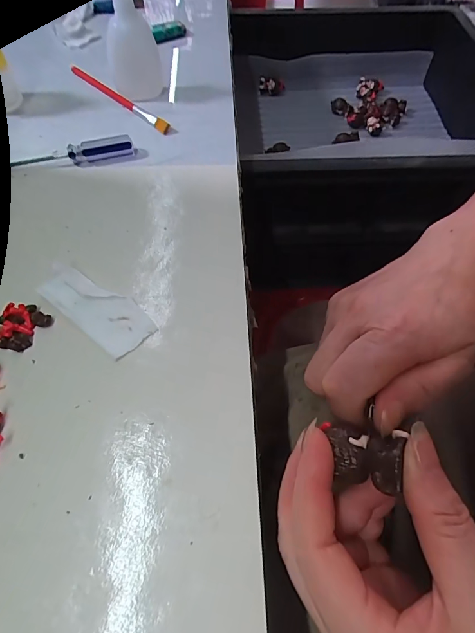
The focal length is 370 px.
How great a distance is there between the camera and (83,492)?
0.18 meters

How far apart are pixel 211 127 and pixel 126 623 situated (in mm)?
348

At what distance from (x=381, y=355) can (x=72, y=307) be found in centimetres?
18.1

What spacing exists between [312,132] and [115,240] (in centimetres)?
50.9

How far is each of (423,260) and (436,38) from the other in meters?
0.68

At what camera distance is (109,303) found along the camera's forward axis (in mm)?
232

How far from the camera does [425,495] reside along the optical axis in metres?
0.14

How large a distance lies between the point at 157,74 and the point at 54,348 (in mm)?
277

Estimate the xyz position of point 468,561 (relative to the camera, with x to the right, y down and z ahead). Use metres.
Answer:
(0.081, 0.086, 0.130)

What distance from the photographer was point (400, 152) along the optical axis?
1.424 feet

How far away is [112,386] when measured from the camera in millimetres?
208

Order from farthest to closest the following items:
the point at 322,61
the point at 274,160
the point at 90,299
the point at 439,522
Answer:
the point at 322,61 > the point at 274,160 > the point at 90,299 > the point at 439,522

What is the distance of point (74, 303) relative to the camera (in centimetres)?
23.2

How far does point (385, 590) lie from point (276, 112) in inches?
27.77

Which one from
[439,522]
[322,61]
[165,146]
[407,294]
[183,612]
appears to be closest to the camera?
[439,522]

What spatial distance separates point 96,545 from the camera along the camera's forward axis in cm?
17.0

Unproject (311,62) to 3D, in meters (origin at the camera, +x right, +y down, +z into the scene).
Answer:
(0.125, -0.433, 0.630)

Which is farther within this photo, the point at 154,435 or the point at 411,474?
the point at 154,435

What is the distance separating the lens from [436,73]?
699 mm

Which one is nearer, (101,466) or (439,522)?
(439,522)

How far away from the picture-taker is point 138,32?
1.019 ft

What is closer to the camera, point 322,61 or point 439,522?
point 439,522

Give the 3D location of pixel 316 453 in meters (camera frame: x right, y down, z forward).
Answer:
(0.033, 0.056, 0.151)
